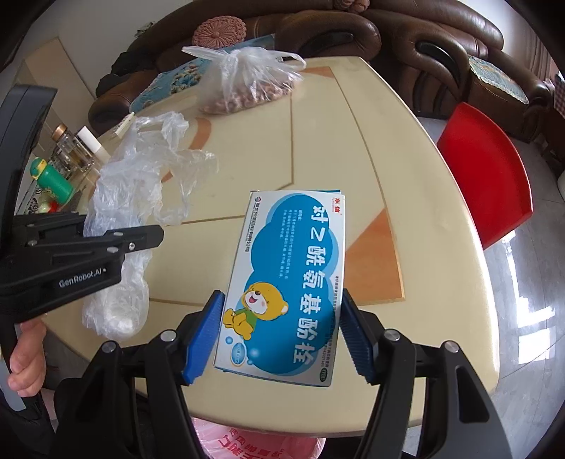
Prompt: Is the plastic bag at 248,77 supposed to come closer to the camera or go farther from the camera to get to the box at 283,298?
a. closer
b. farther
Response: a

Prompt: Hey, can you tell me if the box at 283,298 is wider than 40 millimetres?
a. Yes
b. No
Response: a

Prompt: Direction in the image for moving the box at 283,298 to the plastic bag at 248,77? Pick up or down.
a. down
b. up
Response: b

